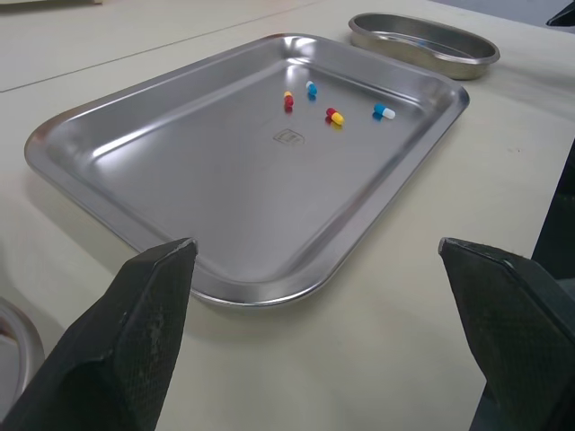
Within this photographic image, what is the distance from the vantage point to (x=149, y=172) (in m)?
0.23

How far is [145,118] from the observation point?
268 millimetres

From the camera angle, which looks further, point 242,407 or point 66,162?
point 66,162

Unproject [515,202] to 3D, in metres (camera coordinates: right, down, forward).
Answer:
(0.156, -0.010, 0.243)

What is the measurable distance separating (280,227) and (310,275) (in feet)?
0.19

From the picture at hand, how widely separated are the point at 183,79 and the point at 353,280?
0.21 metres

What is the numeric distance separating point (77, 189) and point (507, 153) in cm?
31.2

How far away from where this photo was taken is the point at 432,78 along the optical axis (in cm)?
31.7

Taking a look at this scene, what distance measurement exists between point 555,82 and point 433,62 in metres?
0.16

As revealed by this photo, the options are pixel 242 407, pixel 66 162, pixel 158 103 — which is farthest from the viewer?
pixel 158 103

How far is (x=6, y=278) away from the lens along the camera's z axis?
0.552 feet

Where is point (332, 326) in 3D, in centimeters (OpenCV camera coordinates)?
(2.0, 5.1, 16.5)

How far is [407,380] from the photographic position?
0.493 ft

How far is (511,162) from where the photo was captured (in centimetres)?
27.9

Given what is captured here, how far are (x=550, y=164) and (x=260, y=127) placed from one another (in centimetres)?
23.5

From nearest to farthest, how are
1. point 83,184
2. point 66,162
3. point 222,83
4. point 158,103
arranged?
point 83,184, point 66,162, point 158,103, point 222,83

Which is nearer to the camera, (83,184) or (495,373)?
(495,373)

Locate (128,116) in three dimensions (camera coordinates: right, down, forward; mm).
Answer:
(-118, -74, 257)

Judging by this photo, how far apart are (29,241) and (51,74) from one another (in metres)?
0.23

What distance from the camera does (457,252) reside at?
89 mm

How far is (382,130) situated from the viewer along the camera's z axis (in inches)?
11.53

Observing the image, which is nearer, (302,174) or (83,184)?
(83,184)

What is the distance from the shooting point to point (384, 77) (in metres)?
0.34
